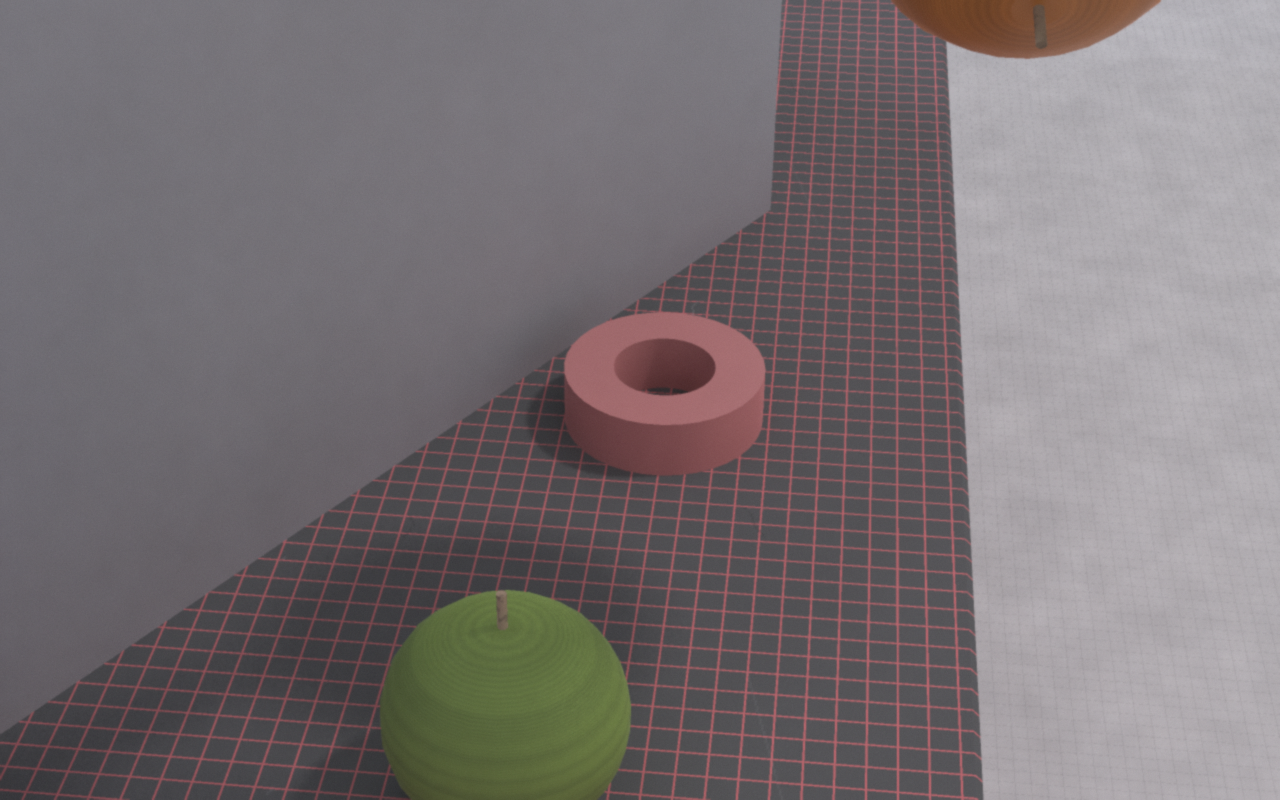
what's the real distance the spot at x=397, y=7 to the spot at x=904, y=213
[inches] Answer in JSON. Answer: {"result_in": 10.5}
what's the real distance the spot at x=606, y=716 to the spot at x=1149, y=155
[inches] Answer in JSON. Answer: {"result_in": 72.7}
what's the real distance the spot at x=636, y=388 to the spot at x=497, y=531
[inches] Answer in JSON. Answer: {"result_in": 3.3}
